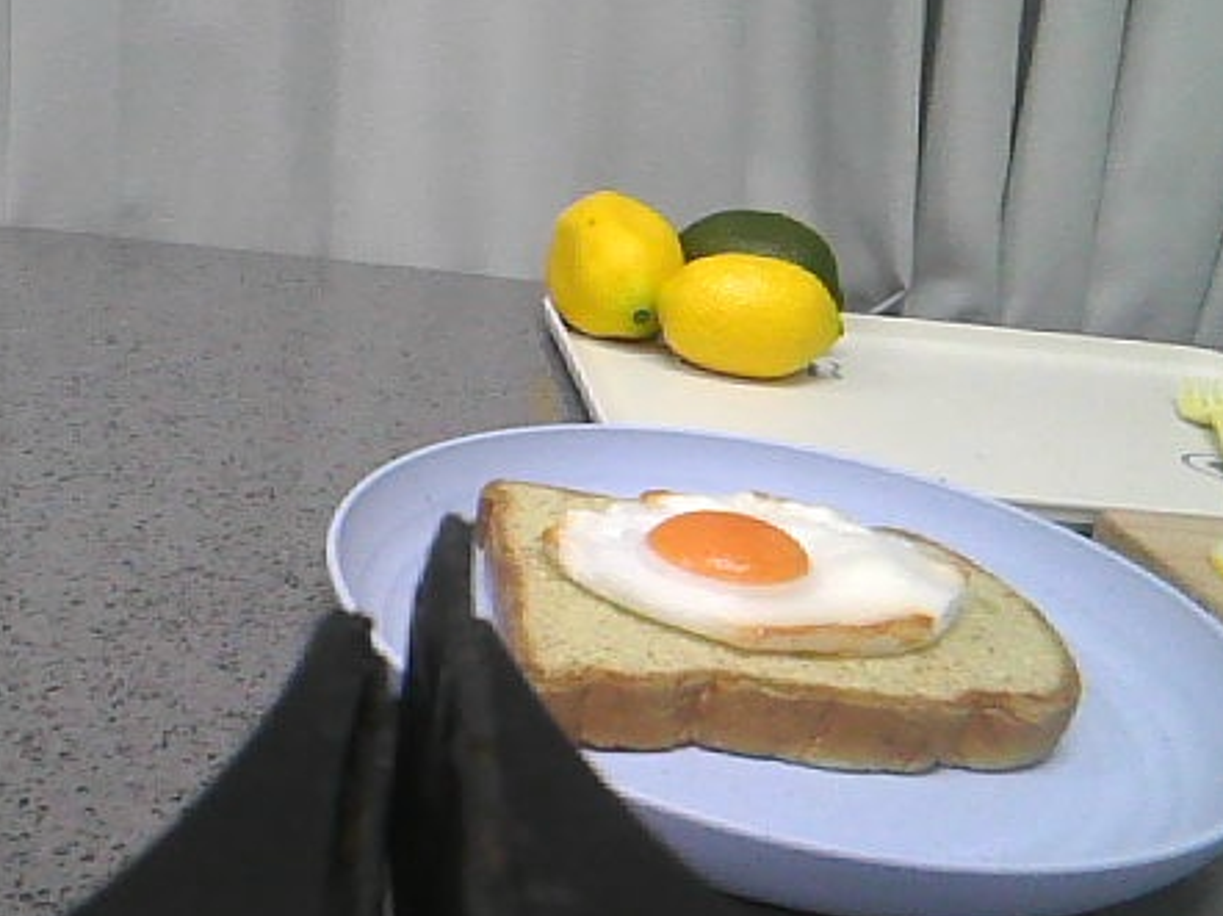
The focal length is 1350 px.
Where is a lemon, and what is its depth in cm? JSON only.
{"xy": [612, 255], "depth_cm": 63.7}
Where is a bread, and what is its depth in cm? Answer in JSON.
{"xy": [986, 698], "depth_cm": 30.9}
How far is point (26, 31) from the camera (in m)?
0.73
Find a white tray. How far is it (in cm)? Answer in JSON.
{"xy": [1061, 424], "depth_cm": 60.9}
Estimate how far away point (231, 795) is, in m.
0.09
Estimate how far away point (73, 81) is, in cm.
74.5
